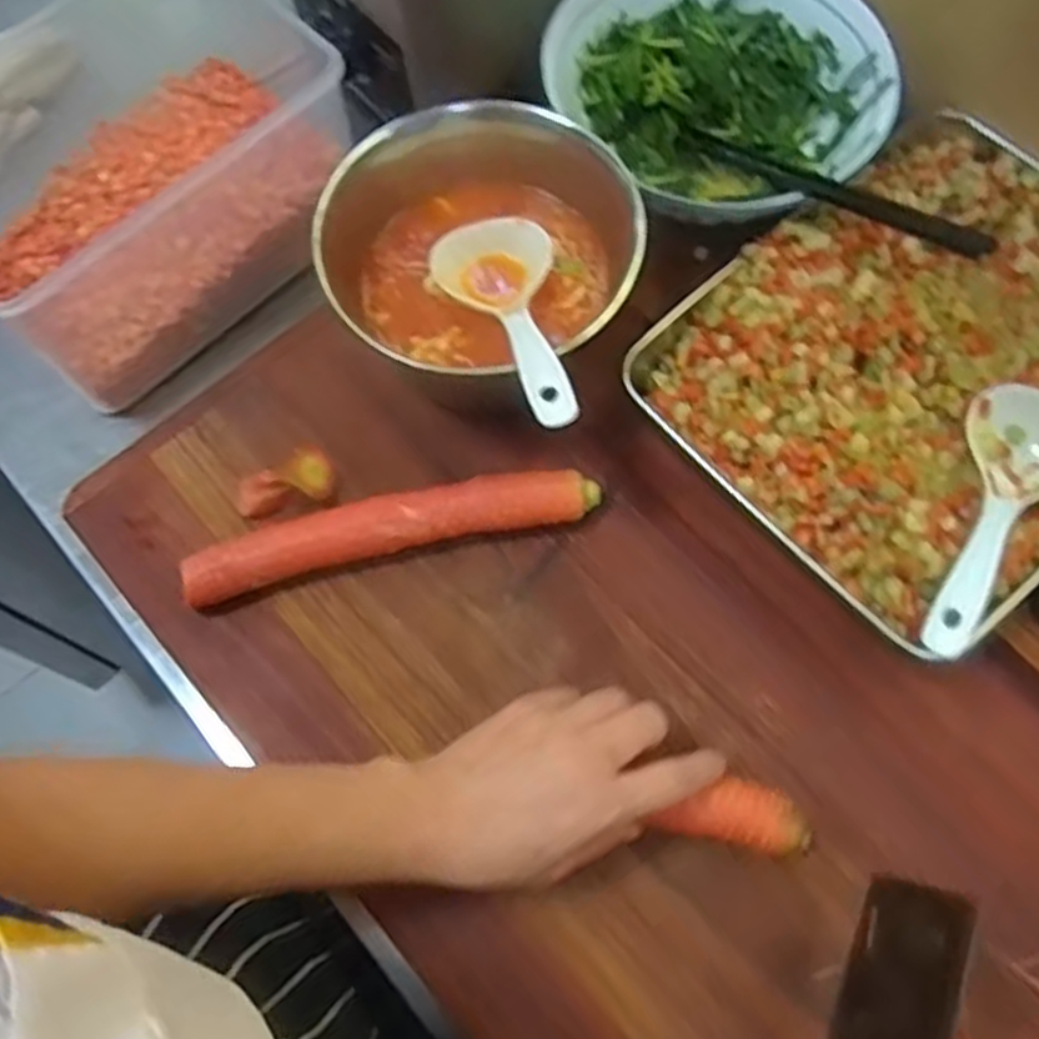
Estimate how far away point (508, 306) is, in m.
0.487
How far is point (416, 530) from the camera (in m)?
0.512
